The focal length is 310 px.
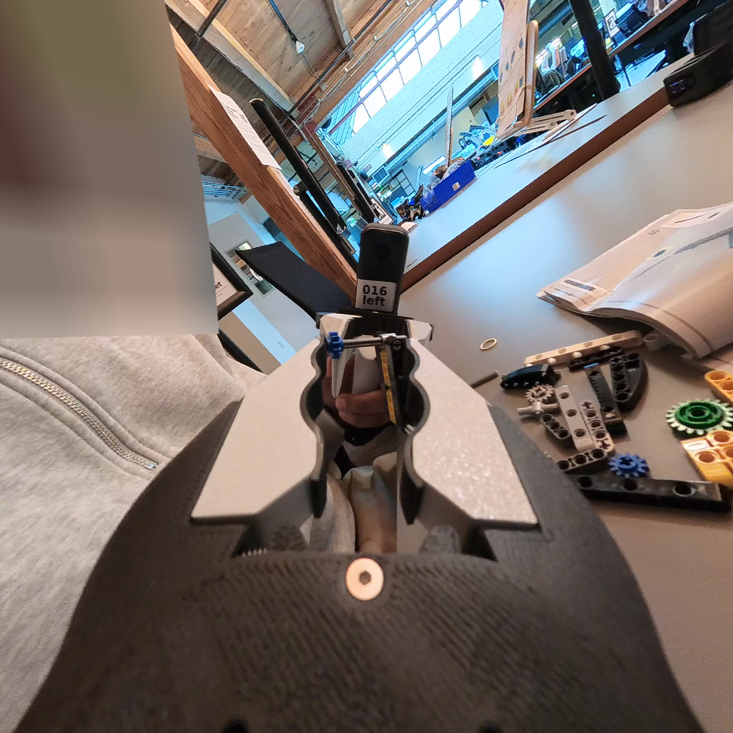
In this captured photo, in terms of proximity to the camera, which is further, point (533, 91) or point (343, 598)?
point (533, 91)

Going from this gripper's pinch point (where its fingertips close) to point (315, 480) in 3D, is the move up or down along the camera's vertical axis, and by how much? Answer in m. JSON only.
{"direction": "down", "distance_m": 0.040}

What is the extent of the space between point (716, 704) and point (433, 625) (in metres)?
0.111

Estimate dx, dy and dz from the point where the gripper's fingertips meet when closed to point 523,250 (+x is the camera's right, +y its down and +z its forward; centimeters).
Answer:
(23.0, -15.5, 29.6)

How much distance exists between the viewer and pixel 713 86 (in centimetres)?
45.2

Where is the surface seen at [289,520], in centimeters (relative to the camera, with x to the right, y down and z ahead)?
(-1.7, 3.4, 6.8)

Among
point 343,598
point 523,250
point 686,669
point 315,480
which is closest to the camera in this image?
point 343,598

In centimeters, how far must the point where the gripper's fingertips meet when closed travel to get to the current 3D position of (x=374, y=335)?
11.6

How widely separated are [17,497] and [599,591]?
22.8cm

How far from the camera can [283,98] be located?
4.347 m

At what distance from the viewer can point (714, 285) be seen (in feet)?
0.518

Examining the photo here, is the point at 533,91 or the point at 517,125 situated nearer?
the point at 533,91

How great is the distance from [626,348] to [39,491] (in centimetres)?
34.3

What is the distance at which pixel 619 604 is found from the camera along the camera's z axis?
1.98 inches

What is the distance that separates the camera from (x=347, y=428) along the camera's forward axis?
29.5 cm

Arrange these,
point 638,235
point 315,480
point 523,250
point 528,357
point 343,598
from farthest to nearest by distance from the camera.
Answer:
point 523,250
point 638,235
point 528,357
point 315,480
point 343,598

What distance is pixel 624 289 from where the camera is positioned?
219 mm

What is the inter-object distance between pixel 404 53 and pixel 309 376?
701.5 cm

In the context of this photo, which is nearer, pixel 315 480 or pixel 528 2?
pixel 315 480

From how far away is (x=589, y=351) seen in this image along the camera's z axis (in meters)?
0.209

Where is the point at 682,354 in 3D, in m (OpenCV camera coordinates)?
(0.170, -0.006, 0.166)

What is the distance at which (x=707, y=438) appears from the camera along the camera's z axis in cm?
12.6

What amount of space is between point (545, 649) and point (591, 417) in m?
0.162

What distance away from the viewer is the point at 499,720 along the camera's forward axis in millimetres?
37

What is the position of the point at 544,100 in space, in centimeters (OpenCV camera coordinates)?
(183.4, -273.8, 316.6)

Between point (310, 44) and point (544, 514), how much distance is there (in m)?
6.119

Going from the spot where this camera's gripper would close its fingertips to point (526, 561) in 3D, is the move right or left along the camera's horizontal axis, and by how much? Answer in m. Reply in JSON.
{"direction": "right", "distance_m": 0.029}
